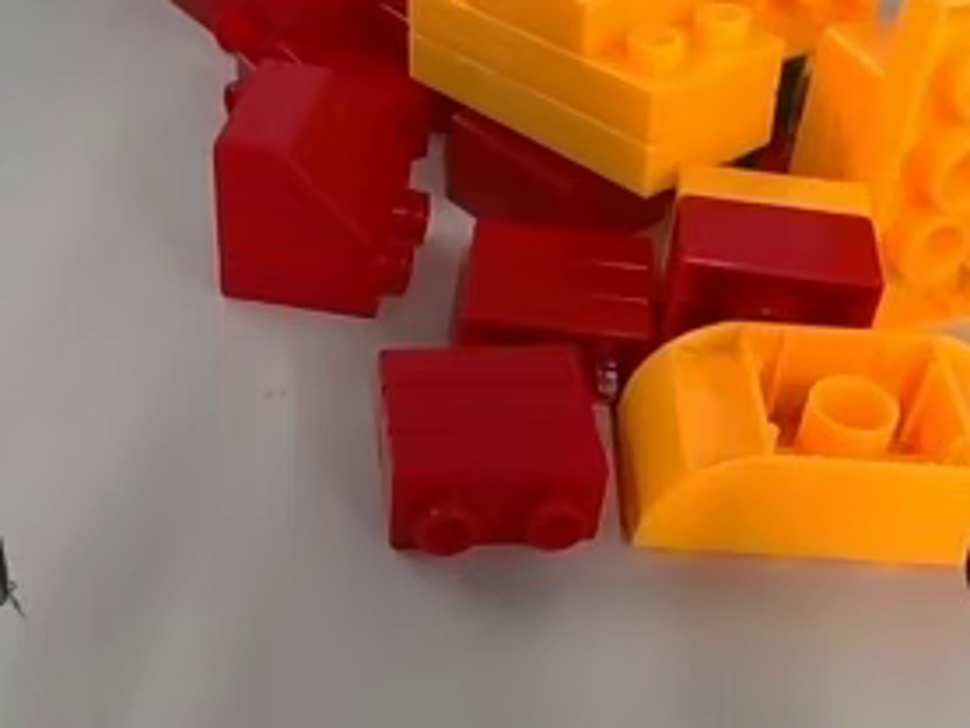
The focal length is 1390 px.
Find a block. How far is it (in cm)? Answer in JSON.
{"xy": [775, 435], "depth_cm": 18.7}
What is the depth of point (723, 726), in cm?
17.8
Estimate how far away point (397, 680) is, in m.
0.182
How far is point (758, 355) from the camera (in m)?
0.198
